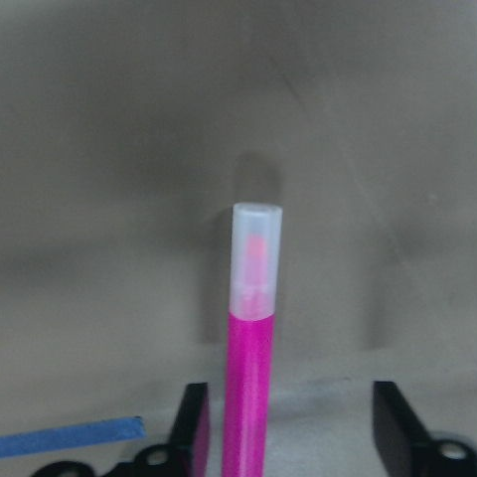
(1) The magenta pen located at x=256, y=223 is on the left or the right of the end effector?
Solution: Aligning the TCP with the magenta pen located at x=256, y=223 requires a shift to the left.
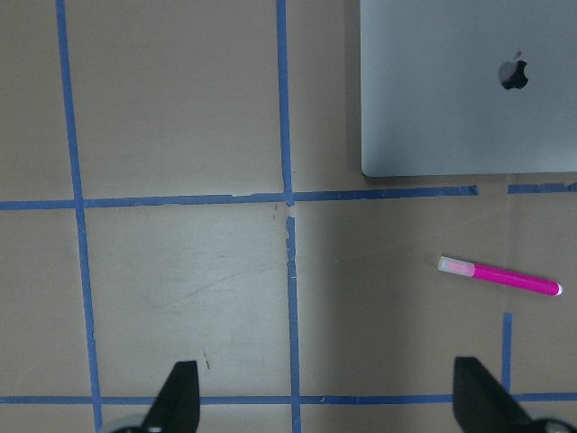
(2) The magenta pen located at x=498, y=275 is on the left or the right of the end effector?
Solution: Aligning the TCP with the magenta pen located at x=498, y=275 requires a shift to the right.
